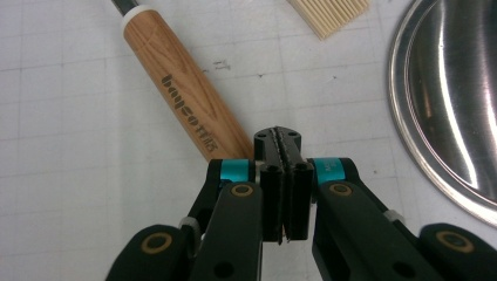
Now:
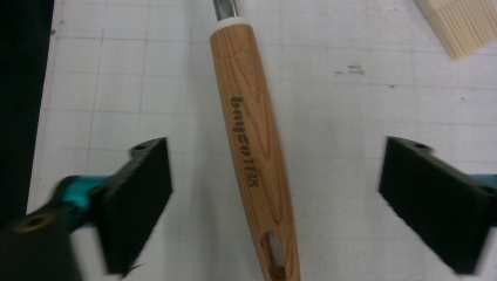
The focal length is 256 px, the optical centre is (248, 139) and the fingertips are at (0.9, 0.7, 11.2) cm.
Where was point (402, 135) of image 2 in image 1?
[274, 123]
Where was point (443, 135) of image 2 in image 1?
[316, 117]
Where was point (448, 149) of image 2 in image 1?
[322, 130]
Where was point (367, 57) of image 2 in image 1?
[232, 51]
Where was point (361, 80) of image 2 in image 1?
[228, 74]
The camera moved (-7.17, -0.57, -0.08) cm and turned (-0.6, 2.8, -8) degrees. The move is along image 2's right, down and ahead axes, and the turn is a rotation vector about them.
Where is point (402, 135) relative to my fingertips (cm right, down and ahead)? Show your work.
In image 1: (274, 123)
Lens distortion: small
With the camera's turn undone = (274, 123) rotated by (0.6, -2.8, 8) degrees = (264, 123)
Parallax in x = 264 - 402 = -138 px
Pixels from centre = 264 - 248 = 16 px
Depth = (focal length * move right - pixels from centre * move ahead) / parallax = (256 * (-7.17) - 16 * (-0.08)) / (-138) = (-1835.52 - (-1.28)) / (-138) = -1834.24 / (-138) = 13.3 cm
Right of the camera = (x - centre x) * depth / focal length = (402 - 248) * 13.3 / 256 = 8.0 cm
Down from the camera = (y - centre y) * depth / focal length = (135 - 139) * 13.3 / 256 = -0.2 cm
Offset = (right, down, depth) - fingertips = (8.0, -0.2, 13.3) - (0.9, 0.7, 11.2) = (7.1, -0.9, 2.1) cm
Between the fingers? no
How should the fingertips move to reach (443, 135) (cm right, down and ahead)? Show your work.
In image 1: (316, 117)
Lens distortion: small
With the camera's turn undone = (316, 117) rotated by (0.6, -2.8, 8) degrees = (305, 123)
Parallax in x = 305 - 443 = -138 px
Pixels from centre = 305 - 248 = 57 px
Depth = (focal length * move right - pixels from centre * move ahead) / parallax = (256 * (-7.17) - 57 * (-0.08)) / (-138) = (-1835.52 - (-4.56)) / (-138) = -1830.96 / (-138) = 13.3 cm
Right of the camera ≈ 10.3 cm
Down from the camera ≈ -0.2 cm
Offset = (right, down, depth) - fingertips = (10.3, -0.2, 13.3) - (0.9, 0.7, 11.2) = (9.4, -0.9, 2.1) cm
Between the fingers? no
